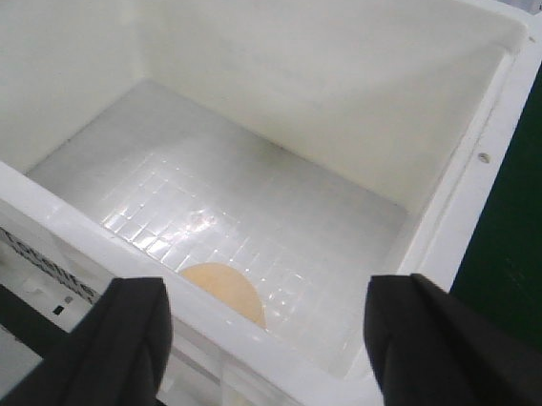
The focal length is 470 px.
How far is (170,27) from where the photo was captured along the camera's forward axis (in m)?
0.46

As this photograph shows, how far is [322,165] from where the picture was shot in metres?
0.50

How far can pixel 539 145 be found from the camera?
0.53m

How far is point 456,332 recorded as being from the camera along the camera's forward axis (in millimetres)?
85

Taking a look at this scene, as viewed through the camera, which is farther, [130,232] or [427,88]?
[130,232]

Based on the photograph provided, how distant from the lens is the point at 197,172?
0.47 metres

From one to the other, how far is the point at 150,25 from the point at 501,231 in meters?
0.40

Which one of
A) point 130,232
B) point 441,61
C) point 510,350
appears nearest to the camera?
point 510,350

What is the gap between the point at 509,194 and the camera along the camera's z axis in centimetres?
48.8

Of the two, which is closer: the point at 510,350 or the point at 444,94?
the point at 510,350

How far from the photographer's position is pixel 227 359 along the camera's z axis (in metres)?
0.18

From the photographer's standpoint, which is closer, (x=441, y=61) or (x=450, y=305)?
(x=450, y=305)

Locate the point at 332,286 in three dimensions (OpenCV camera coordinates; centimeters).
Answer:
(5.5, 7.4, 42.3)

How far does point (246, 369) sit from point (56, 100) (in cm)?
36.8

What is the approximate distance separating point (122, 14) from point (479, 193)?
38.1 centimetres

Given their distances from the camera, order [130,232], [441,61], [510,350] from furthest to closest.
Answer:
[130,232], [441,61], [510,350]

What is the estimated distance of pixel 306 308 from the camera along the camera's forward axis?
1.355 feet

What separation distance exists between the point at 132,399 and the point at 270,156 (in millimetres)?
413

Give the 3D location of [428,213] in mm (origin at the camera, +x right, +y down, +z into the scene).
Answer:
(74, 5, 223)

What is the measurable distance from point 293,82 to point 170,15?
0.14 metres

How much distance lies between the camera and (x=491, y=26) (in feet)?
1.01

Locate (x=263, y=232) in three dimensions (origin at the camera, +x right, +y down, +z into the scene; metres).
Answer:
(-0.007, 0.028, 0.448)

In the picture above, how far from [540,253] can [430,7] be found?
0.880 feet
